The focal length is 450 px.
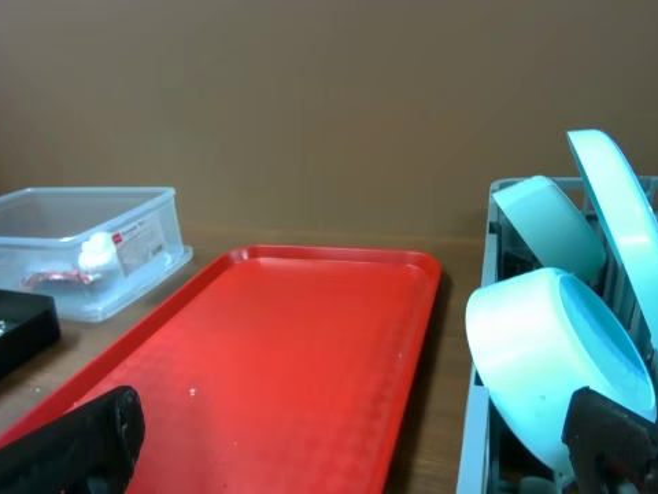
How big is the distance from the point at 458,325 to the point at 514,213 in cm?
12.9

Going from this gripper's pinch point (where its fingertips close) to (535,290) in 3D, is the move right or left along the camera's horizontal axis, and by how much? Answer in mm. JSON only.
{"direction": "right", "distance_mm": 107}

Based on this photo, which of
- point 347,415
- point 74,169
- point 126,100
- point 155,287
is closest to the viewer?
point 347,415

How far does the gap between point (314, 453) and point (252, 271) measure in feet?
1.04

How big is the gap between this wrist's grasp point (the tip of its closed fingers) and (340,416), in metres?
0.27

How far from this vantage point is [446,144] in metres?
0.58

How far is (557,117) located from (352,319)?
0.34m

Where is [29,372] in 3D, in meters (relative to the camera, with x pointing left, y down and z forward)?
(0.298, 0.125, 0.459)

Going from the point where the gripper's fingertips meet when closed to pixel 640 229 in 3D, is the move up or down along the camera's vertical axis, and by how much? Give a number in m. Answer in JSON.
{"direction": "up", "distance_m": 0.043}

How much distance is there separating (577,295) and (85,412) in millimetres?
254

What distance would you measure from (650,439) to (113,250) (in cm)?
55.6

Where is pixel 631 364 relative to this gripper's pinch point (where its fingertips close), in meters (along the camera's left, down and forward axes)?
(-0.167, 0.032, 0.147)

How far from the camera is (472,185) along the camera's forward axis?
1.920 feet

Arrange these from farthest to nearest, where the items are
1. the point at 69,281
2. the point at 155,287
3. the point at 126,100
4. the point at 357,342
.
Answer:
1. the point at 126,100
2. the point at 155,287
3. the point at 69,281
4. the point at 357,342

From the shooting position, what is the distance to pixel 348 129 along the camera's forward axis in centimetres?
61.6

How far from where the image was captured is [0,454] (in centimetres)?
6.6

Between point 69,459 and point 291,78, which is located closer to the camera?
point 69,459

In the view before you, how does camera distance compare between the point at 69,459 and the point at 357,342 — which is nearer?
the point at 69,459

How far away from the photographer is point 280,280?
0.57 meters

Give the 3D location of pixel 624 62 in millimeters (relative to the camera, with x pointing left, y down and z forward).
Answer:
(-326, -204, 467)

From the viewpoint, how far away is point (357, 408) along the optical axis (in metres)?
0.35

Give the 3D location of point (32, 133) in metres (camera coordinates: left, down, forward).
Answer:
(0.544, -0.208, 0.843)

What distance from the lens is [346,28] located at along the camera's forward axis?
56.1 cm

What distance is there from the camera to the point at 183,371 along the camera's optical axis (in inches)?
16.76

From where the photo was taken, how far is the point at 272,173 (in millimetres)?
690

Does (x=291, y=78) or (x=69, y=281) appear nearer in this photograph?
(x=69, y=281)

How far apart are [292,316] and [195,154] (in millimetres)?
373
